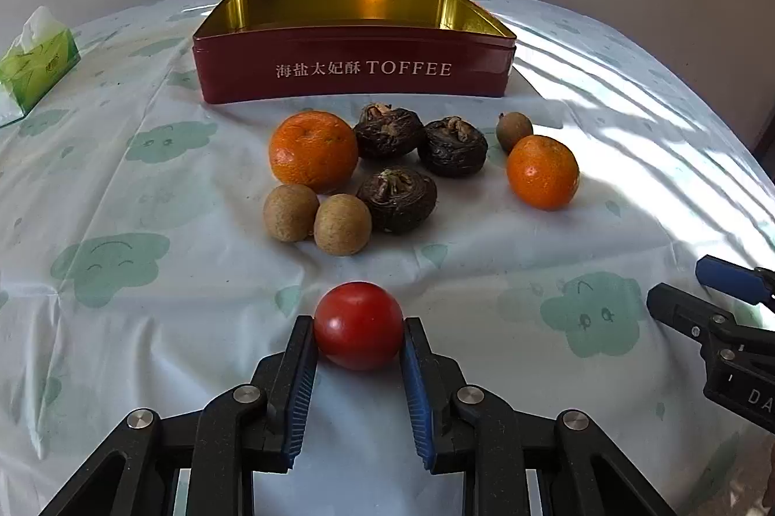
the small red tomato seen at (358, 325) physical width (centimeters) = 2.8
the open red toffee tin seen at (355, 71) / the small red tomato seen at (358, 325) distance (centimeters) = 18.3
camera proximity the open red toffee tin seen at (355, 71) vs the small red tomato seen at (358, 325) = small red tomato
